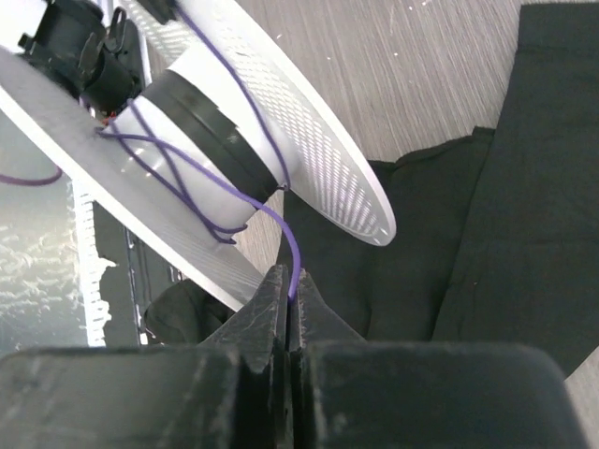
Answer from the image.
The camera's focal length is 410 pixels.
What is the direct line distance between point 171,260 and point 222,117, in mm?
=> It comes to 79 millimetres.
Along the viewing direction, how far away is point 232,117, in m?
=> About 0.17 metres.
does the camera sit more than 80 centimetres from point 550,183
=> nope
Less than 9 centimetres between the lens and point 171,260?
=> nope
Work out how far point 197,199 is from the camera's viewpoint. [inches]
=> About 7 inches.
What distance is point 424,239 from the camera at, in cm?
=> 37 centimetres or so.
